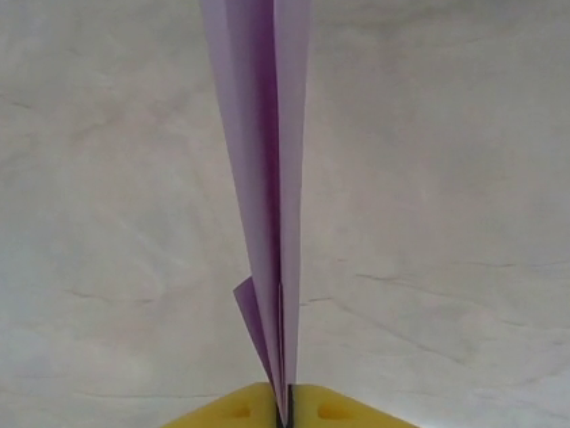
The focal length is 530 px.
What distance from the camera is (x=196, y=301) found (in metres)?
0.256

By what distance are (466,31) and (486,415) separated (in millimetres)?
156

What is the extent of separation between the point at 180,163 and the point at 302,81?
2.80 inches

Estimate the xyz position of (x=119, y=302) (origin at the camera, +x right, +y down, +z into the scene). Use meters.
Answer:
(-0.084, 0.045, 0.269)

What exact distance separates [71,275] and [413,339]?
0.176 metres

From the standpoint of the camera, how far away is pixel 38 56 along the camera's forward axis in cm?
27.3

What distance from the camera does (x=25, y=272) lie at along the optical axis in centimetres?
28.6

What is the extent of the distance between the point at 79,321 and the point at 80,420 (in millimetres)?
54

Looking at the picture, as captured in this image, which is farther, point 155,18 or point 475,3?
point 155,18

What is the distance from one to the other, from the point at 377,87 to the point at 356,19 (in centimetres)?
3.0

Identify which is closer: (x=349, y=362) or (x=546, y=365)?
(x=546, y=365)

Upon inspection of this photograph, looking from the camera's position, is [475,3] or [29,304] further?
[29,304]

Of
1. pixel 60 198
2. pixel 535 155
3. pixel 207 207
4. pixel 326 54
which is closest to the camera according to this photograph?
pixel 535 155

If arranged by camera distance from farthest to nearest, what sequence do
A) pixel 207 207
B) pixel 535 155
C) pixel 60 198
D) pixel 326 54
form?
pixel 60 198 > pixel 207 207 > pixel 326 54 > pixel 535 155

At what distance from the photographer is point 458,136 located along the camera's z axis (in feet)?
0.703

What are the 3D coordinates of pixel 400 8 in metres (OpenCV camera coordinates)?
(0.047, -0.084, 0.217)

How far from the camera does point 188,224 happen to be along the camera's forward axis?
254mm

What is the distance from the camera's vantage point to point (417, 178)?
0.220 metres

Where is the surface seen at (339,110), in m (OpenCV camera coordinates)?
(0.023, -0.044, 0.228)

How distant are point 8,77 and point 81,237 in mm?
95

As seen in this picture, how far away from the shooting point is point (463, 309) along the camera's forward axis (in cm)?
21.9

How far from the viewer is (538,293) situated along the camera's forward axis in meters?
0.210

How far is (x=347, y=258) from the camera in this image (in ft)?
0.761
